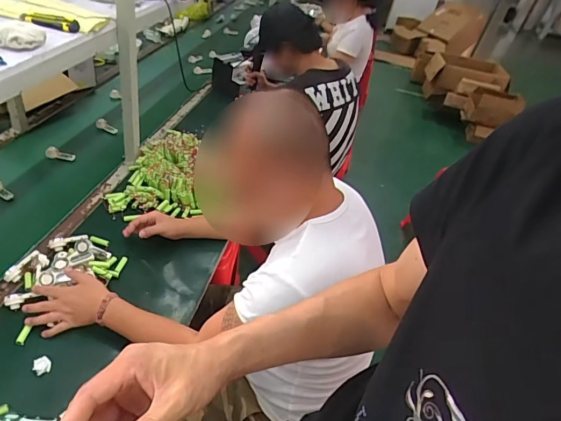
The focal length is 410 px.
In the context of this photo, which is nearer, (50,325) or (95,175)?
(50,325)

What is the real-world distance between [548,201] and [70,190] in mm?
1348

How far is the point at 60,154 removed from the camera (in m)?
1.329

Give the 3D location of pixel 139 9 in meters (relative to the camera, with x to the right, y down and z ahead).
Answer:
(-0.447, -0.636, 1.274)

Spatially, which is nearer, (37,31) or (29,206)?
(37,31)

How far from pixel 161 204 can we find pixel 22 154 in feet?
1.853

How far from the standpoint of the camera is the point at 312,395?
0.899 metres

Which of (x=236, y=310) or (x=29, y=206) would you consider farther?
(x=29, y=206)

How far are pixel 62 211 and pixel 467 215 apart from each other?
123.4 cm

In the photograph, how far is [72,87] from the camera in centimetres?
157.4

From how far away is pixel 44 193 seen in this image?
1.241 m

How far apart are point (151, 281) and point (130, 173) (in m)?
0.437

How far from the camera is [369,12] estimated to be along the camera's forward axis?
2.635 m

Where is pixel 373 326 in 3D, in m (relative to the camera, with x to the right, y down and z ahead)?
(0.105, 0.134, 0.487)

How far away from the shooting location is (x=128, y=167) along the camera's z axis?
1328 mm

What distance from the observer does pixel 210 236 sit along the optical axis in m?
1.140

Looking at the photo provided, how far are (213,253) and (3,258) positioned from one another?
0.577 m

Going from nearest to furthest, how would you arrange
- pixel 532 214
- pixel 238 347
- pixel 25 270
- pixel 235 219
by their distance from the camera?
1. pixel 532 214
2. pixel 238 347
3. pixel 25 270
4. pixel 235 219

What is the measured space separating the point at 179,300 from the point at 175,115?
3.225ft

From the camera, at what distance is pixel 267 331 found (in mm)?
415

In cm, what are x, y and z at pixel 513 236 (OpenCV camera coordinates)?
(14.2, 1.6, 27.0)

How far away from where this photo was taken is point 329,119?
162.8 centimetres

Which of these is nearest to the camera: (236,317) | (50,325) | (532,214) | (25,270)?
(532,214)
